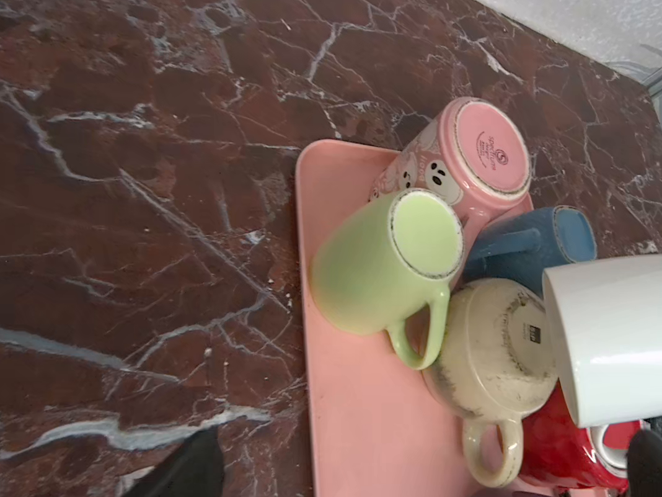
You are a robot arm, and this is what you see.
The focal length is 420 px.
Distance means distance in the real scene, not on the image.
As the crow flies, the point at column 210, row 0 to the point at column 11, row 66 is 0.149 metres.
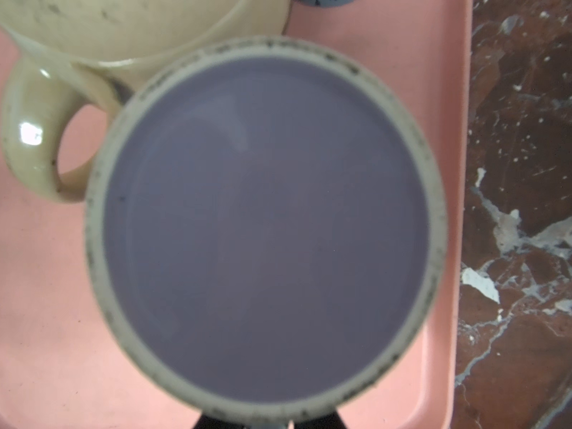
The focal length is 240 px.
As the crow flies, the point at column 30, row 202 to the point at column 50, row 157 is 0.087 metres.
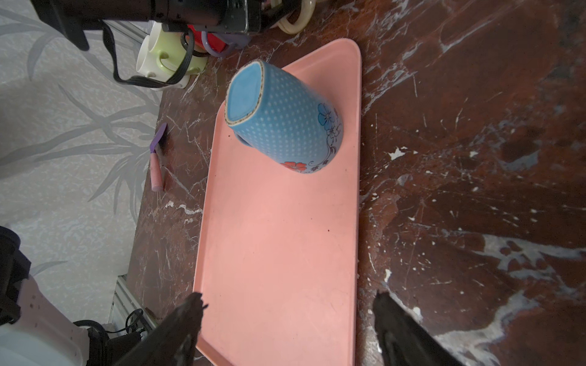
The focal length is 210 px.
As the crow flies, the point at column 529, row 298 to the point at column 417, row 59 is 0.185 metres.
